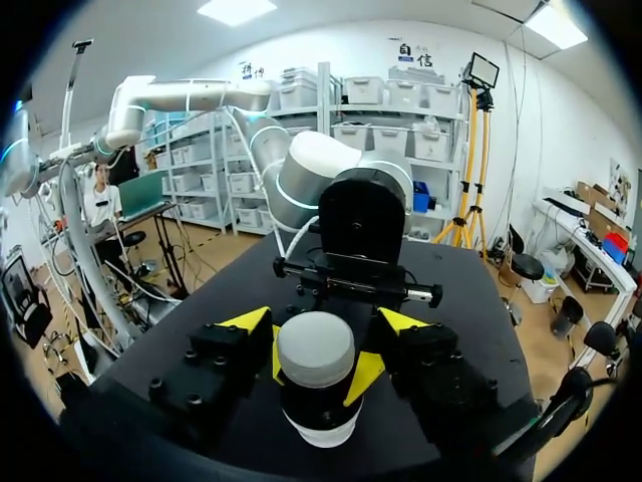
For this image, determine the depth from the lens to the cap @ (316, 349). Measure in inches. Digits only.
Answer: 3.2
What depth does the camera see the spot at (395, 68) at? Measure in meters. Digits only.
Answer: 1.531
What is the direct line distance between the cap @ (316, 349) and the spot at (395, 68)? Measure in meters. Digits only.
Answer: 2.360
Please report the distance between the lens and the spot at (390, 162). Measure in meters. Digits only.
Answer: 0.275
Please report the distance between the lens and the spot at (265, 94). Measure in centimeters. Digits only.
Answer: 46.9
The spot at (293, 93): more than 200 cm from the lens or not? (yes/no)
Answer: no
